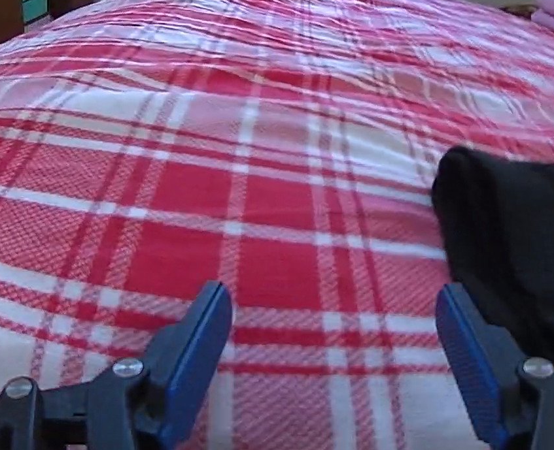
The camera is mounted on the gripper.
The spot at pixel (399, 98) appears at a camera distance of 0.315 meters.
In this image, the depth of the spot at pixel (301, 245) is roughly 0.161 meters.
The camera sees the spot at pixel (236, 426) at a depth of 0.106 meters.
The distance separating the spot at pixel (450, 55) and the spot at pixel (301, 245) is roughly 0.466 meters.
